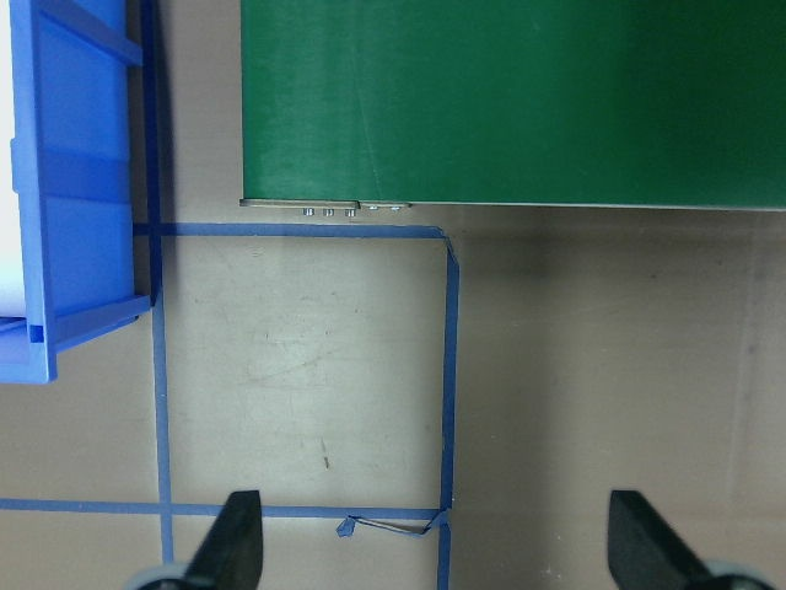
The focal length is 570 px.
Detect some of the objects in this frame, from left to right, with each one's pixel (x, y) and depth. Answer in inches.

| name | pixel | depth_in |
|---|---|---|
| blue plastic bin | [71, 58] | 14.1 |
| green board | [610, 102] | 14.7 |

